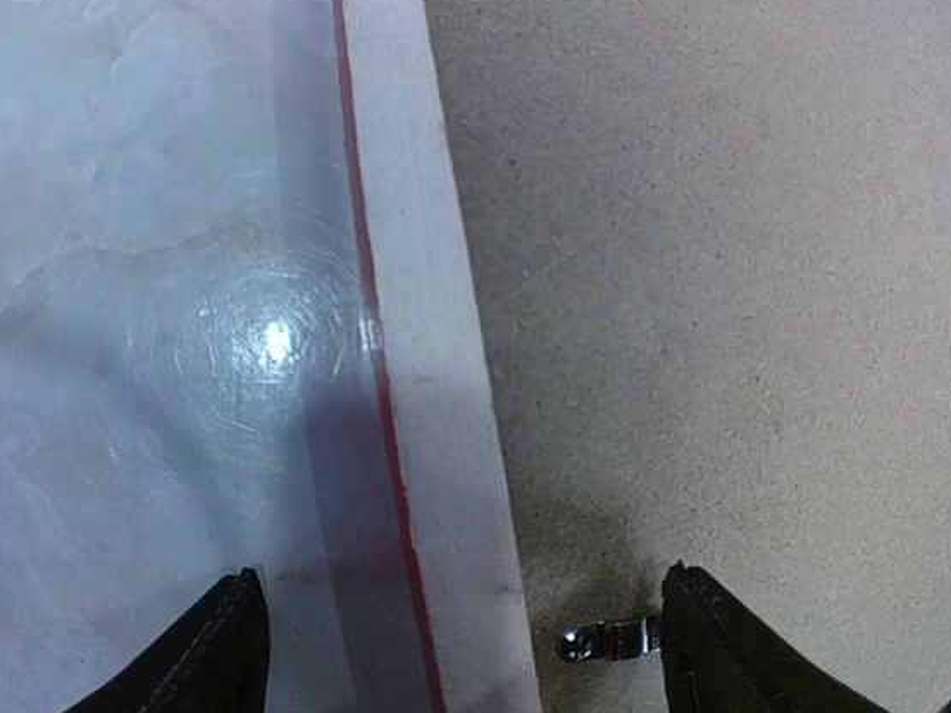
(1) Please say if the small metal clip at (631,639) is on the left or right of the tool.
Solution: right
